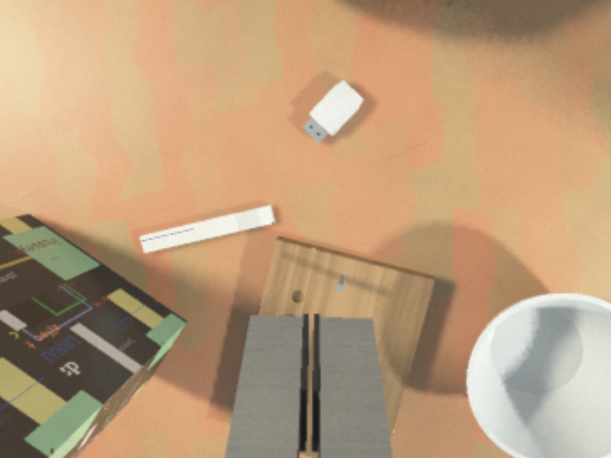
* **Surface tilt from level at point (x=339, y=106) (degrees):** 0°
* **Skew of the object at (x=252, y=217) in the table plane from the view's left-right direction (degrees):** 14°
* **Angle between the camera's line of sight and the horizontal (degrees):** 78°
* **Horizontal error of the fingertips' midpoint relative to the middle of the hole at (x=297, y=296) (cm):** 5 cm
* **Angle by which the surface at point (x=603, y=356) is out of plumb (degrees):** 27°
